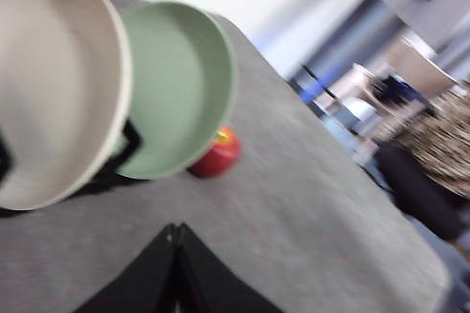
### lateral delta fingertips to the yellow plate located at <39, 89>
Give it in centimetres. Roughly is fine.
12 centimetres to the left

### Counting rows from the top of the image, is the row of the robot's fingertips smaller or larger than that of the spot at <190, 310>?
smaller

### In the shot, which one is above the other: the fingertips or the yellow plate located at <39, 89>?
the yellow plate located at <39, 89>

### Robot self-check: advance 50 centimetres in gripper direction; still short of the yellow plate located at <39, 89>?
nope

